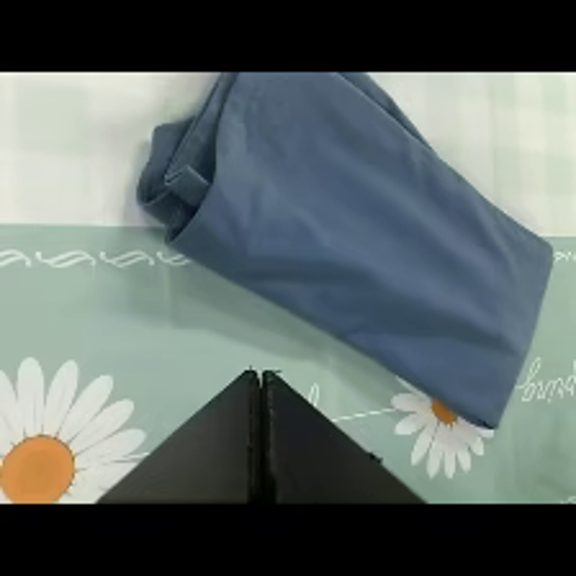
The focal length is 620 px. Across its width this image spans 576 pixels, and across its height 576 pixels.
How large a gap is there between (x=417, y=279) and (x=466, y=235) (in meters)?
0.070

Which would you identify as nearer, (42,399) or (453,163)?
(42,399)

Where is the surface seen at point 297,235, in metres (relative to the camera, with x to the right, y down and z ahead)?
(0.017, -0.038, 0.379)

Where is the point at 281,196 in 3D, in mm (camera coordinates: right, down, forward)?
(8, -63, 381)

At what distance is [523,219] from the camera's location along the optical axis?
1.829ft

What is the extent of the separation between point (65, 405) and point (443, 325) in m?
0.266

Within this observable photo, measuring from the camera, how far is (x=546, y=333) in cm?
56.4

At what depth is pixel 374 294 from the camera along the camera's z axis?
41.4cm

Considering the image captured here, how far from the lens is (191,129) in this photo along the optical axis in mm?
372

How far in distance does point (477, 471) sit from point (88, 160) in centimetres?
37.9

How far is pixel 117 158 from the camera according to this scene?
14.18 inches

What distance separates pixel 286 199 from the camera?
38.4 cm

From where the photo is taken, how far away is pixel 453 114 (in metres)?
0.519

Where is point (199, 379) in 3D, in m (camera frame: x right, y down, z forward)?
(-0.042, 0.050, 0.377)

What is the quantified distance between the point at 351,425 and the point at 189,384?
0.423 ft

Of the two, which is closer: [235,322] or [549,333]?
[235,322]

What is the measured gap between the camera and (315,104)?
412mm

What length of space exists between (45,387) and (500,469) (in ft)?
1.235

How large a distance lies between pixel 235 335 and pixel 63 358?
0.108 metres

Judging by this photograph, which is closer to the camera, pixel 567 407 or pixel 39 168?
pixel 39 168

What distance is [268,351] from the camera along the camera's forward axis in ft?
1.330
